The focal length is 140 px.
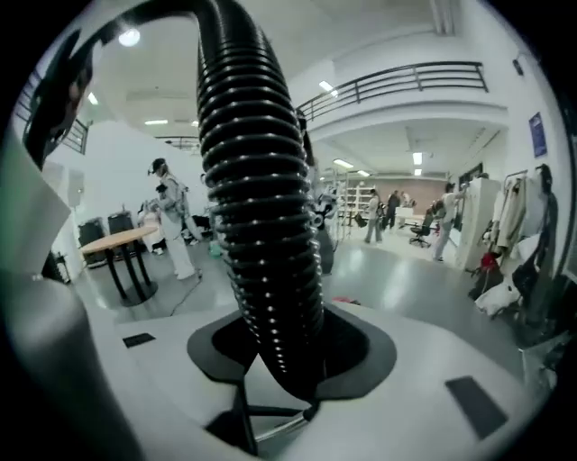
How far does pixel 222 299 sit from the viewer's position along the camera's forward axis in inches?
49.75

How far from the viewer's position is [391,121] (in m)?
1.697

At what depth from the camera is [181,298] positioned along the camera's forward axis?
118.7 cm

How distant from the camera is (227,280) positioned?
1624 mm

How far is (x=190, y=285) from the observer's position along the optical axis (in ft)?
4.720

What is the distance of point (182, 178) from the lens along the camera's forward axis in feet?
10.983

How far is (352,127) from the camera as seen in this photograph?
227.2 cm

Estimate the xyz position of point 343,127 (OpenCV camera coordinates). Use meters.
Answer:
(1.107, -2.258, 2.393)

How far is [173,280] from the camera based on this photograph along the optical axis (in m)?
1.499

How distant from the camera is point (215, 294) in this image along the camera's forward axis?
4.345ft
